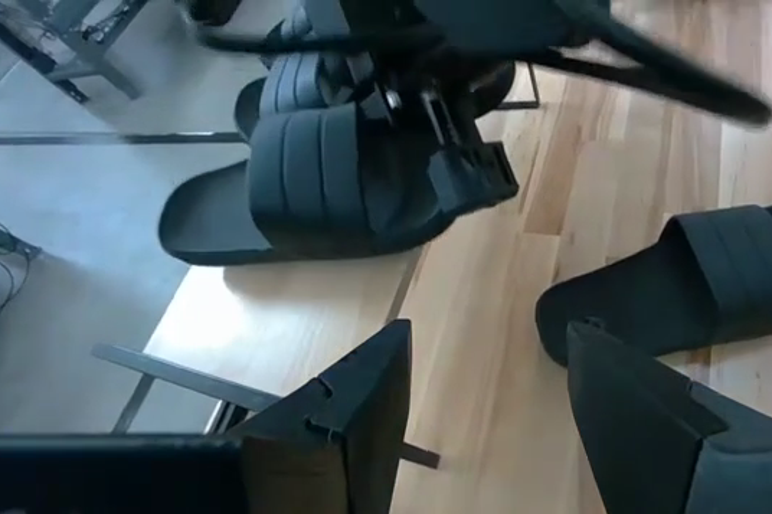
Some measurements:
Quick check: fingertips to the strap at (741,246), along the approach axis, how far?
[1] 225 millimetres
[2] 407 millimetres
[1] 225 millimetres
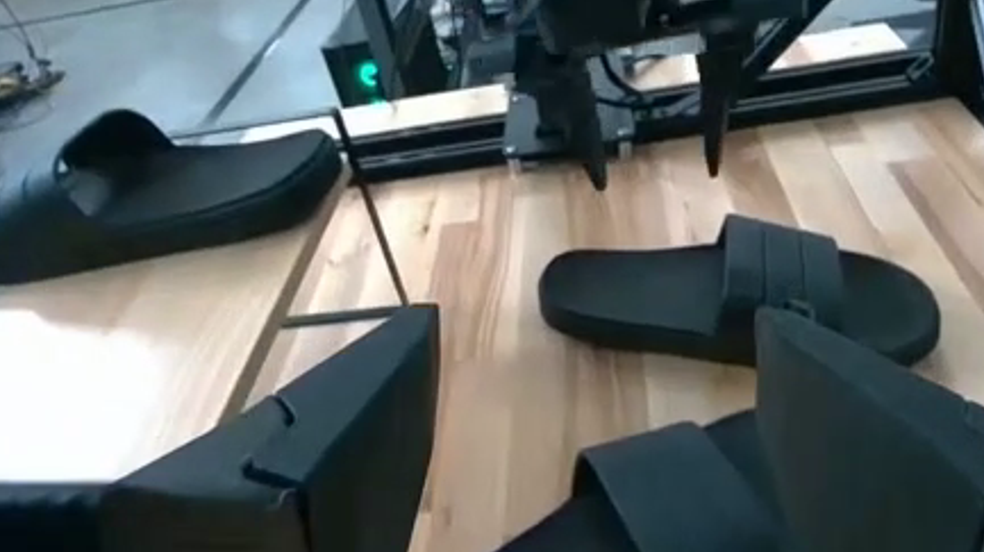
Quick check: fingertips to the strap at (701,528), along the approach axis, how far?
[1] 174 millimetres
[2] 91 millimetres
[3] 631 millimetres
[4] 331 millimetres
[1] 174 millimetres
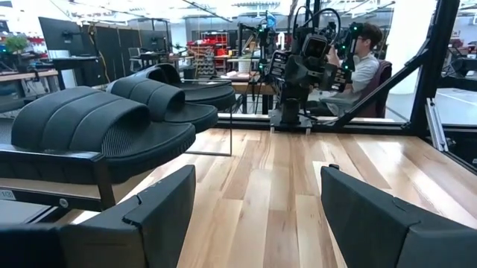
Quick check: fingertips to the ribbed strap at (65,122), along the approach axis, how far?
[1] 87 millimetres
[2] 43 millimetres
[1] 87 millimetres
